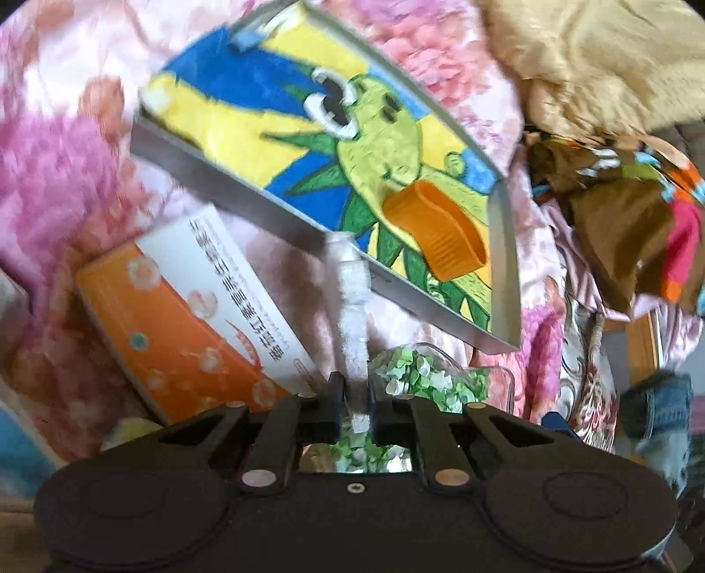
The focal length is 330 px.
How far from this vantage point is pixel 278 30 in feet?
0.727

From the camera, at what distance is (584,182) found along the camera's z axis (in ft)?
1.336

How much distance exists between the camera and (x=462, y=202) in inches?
14.22

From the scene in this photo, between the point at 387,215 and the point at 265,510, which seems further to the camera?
the point at 387,215

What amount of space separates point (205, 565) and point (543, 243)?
48.6cm

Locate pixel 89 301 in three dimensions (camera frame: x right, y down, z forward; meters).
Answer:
(-0.101, -0.001, 0.095)

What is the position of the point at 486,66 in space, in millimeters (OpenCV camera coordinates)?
(196, -357, 373)

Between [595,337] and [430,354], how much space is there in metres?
0.356

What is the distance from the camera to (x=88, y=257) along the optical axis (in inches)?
4.28

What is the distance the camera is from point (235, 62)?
0.609 feet

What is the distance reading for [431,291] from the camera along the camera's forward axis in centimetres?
27.8

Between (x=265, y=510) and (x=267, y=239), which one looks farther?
(x=267, y=239)

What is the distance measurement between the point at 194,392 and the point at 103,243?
0.080 meters

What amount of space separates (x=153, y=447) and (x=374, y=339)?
186 millimetres

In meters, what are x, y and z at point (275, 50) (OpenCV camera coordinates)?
(-0.073, -0.226, 0.224)

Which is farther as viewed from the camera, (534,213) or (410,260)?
(534,213)

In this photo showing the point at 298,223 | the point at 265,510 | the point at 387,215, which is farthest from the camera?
the point at 387,215

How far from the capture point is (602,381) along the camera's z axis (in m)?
0.380

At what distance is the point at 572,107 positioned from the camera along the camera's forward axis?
0.405 metres

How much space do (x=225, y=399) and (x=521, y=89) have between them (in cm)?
59.4

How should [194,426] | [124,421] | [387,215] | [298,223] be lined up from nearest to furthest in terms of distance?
[194,426] → [124,421] → [298,223] → [387,215]

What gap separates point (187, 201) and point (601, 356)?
1.877 feet

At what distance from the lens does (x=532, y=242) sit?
401 millimetres
